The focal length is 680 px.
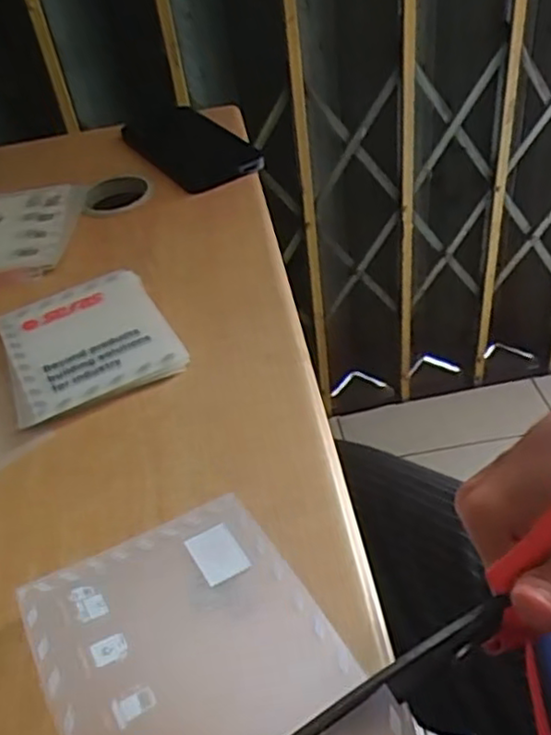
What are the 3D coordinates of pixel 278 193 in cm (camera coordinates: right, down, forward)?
(0.4, -26.4, 102.7)

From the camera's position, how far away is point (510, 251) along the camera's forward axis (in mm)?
1214

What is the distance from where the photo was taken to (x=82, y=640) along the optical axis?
277 mm

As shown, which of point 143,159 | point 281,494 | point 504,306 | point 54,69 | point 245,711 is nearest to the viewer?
point 245,711

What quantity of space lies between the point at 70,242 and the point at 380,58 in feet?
2.751

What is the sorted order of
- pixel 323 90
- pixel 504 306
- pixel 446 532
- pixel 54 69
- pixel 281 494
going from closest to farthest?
pixel 281 494, pixel 446 532, pixel 54 69, pixel 323 90, pixel 504 306

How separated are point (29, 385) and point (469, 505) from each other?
9.99 inches

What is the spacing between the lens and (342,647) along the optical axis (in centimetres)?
27.9

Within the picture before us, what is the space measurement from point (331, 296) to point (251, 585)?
0.922 metres

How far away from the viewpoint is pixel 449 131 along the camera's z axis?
3.426ft

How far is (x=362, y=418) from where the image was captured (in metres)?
1.377

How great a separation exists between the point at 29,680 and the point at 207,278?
0.276 meters

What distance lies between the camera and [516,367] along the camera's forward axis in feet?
4.934

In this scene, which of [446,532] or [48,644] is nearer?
[48,644]

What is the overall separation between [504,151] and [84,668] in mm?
1033

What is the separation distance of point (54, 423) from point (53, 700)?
0.158 meters

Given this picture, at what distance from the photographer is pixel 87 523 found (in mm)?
335

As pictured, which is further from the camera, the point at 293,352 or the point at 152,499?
the point at 293,352

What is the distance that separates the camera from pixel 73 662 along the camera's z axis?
10.61 inches

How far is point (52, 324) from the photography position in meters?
0.435

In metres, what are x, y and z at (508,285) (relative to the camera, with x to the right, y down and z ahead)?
(0.431, -0.152, 1.271)

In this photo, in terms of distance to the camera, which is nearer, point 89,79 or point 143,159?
point 143,159

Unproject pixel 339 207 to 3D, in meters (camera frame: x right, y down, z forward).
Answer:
(0.102, -0.256, 1.083)
